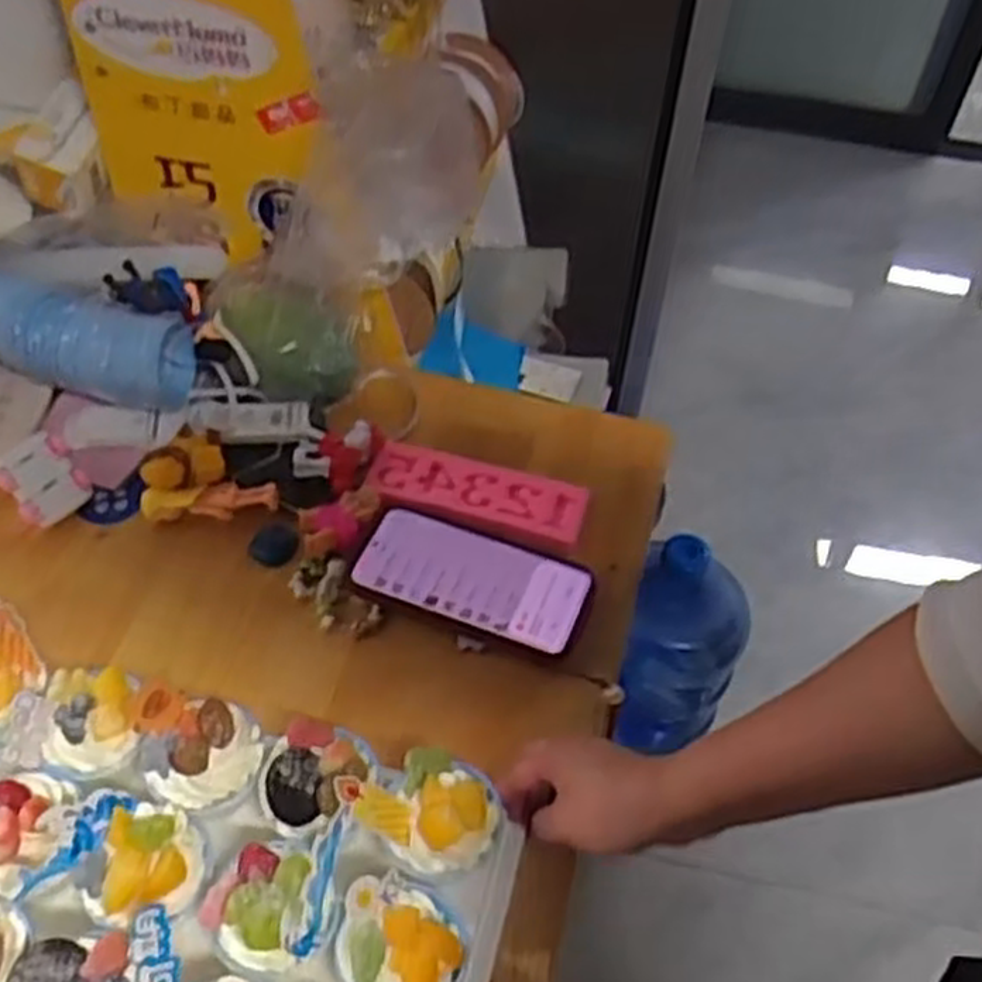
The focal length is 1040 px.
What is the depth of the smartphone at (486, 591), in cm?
73.3
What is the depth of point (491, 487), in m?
0.79
